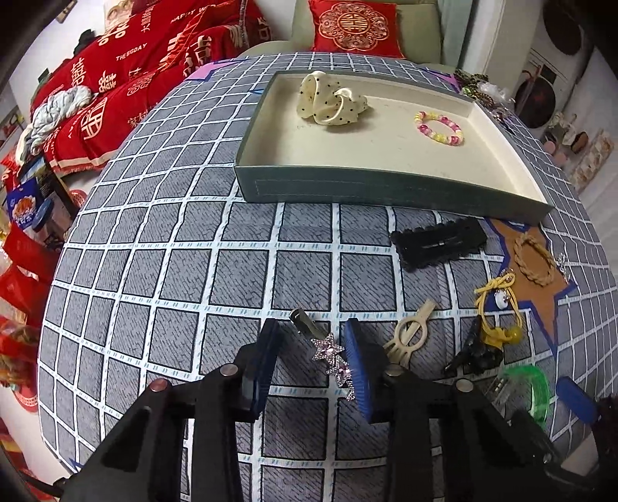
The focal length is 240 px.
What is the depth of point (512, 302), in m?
0.13
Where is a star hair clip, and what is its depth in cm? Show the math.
Pixel: (327, 351)
Edges: (316, 360), (337, 344)
Apparent span = √((337 − 316)² + (360 − 344)²) = 26 px
Real span ≈ 1.4 cm
Distance = focal length × real span ÷ apparent span = 240 × 1.4 ÷ 26 = 12.9 cm
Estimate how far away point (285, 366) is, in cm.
12.0
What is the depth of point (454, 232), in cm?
15.2
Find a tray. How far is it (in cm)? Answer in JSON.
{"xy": [378, 159], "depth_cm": 18.9}
